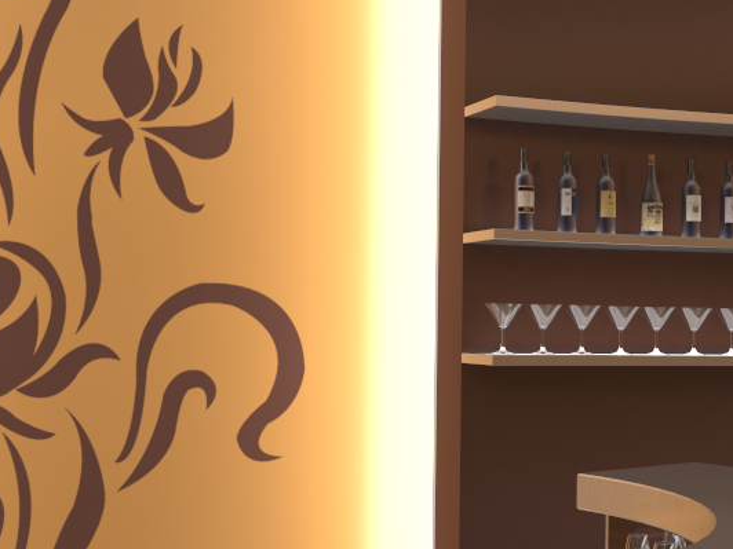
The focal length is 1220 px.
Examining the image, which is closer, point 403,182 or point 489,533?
point 489,533

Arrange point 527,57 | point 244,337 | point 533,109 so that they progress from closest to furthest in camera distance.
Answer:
1. point 533,109
2. point 527,57
3. point 244,337

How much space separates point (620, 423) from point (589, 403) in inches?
5.9

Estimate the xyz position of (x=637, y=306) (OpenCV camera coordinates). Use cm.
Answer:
(101, 12, 450)

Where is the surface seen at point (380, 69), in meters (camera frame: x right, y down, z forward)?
(0.06, -0.84, 5.03)

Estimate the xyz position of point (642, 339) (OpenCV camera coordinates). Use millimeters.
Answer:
(1031, 241, 4506)

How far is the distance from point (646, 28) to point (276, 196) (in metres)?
1.54

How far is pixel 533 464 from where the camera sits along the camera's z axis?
4.36m

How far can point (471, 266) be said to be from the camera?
14.1 feet

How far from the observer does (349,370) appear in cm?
493

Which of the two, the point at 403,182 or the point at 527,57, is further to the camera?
the point at 403,182

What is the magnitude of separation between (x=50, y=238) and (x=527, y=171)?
1.69 metres

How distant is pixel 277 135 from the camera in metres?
4.81

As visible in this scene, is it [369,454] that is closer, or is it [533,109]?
[533,109]

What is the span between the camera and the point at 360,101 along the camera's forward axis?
16.4 feet

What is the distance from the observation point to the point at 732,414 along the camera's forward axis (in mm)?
4578

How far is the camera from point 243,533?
469 cm

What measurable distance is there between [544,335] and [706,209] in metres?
0.82

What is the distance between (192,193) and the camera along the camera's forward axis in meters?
4.64

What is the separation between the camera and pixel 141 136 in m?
4.56

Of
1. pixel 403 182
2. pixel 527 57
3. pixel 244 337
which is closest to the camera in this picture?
pixel 527 57

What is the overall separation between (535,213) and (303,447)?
51.8 inches

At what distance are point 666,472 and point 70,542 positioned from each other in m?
2.18
